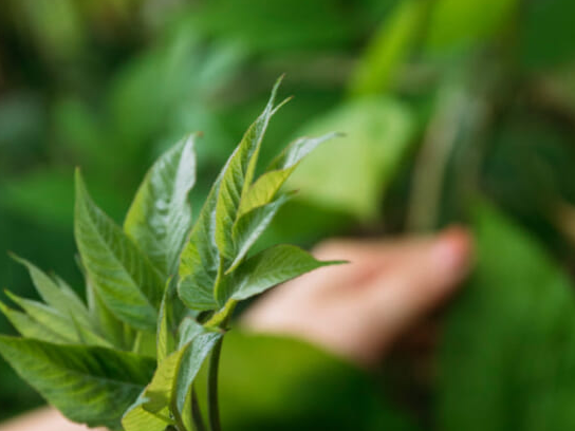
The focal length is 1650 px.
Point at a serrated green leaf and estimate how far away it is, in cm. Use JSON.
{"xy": [239, 181], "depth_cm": 43.2}
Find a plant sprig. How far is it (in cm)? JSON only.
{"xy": [160, 319], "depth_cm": 44.2}
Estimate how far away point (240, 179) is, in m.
0.432
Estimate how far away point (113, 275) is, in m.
0.467
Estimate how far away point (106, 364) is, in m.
0.460
